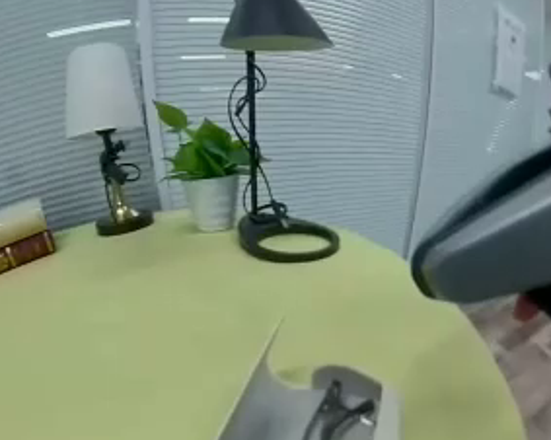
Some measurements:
| the spot at 339,162 distance from lens | 111.8 cm |
| deeper of the spot at 392,411 and the spot at 359,289 | the spot at 359,289 |
| the spot at 168,230 depth from viewpoint | 57.3 cm |
| the spot at 71,135 compared to the spot at 119,279, nearer | the spot at 119,279 |
| depth at the spot at 468,256 | 9.2 cm |
